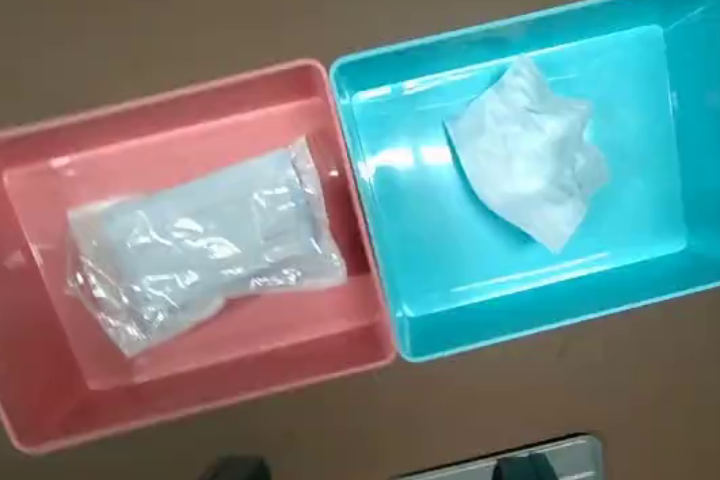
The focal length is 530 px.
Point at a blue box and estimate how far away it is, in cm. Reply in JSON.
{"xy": [658, 53], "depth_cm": 48.8}
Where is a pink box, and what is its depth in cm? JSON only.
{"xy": [64, 388], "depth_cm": 47.9}
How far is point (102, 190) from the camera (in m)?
0.47
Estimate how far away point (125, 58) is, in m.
0.45
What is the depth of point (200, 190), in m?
0.46
